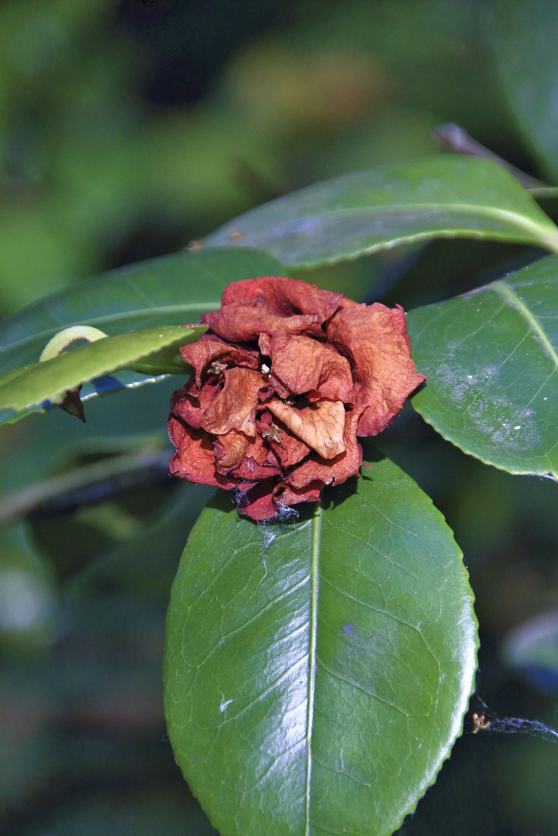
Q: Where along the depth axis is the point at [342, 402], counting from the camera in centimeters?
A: 12.3 cm
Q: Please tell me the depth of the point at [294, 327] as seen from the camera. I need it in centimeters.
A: 12.2 cm
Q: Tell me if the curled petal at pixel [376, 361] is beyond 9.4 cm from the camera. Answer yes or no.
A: Yes
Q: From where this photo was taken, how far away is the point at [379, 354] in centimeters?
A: 12.4 cm
